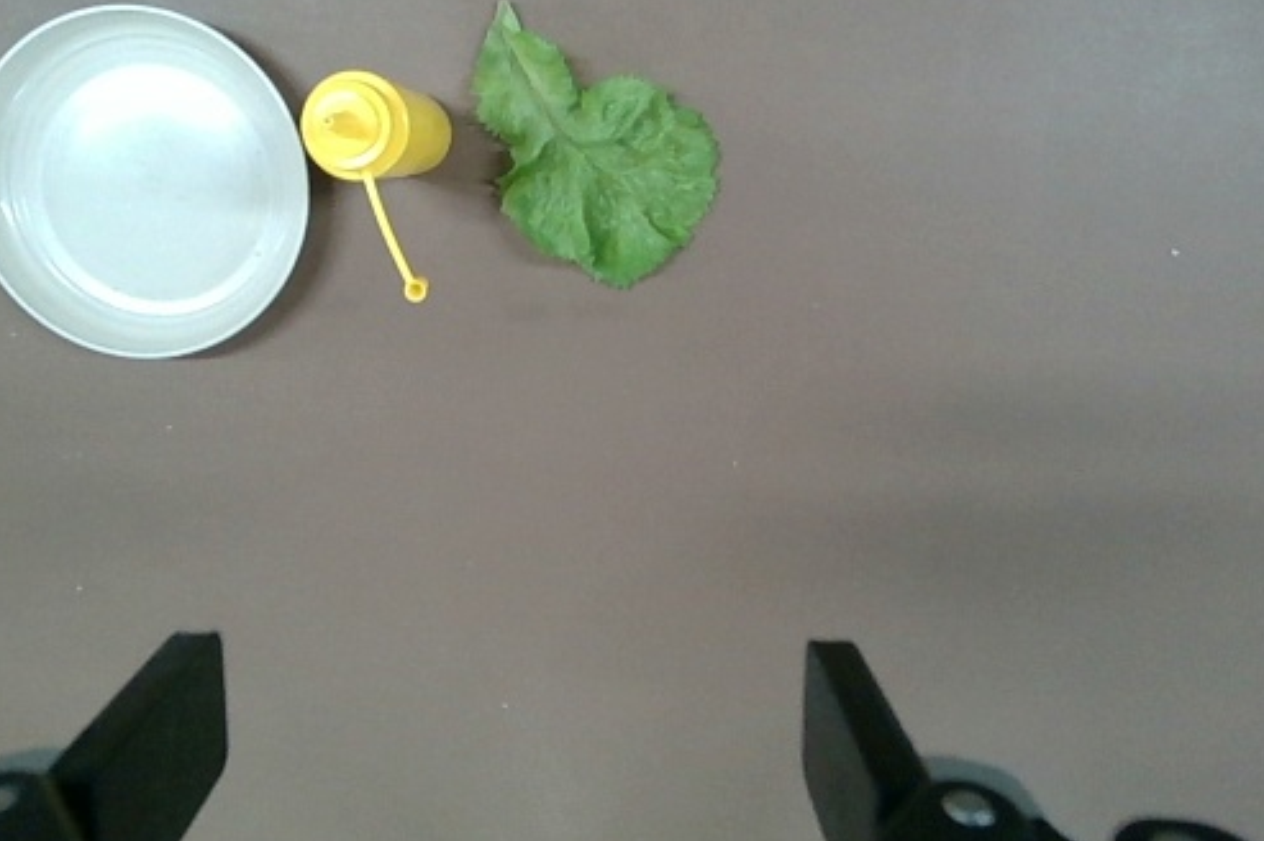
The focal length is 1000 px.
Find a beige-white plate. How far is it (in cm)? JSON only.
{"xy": [137, 178], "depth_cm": 57.5}
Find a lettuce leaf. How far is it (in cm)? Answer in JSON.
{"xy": [596, 173], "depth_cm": 56.1}
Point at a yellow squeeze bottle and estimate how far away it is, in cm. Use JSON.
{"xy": [370, 126], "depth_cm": 42.7}
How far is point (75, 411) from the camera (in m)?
0.606
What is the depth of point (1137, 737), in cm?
61.8
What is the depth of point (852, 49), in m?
0.561
